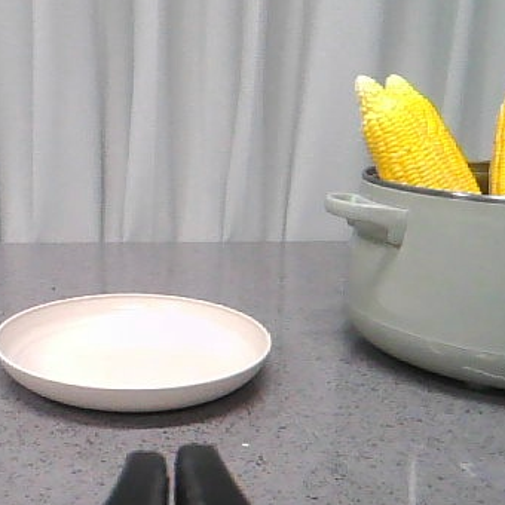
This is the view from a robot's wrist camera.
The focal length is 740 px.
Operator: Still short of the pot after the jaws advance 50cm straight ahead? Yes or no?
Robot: no
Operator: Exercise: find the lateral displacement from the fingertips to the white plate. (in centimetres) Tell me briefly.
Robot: Probably 3.6cm left.
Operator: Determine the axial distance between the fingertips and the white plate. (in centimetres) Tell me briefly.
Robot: Something like 40.4cm.
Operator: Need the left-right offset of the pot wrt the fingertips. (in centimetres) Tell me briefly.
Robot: Best guess: 21.6cm right.
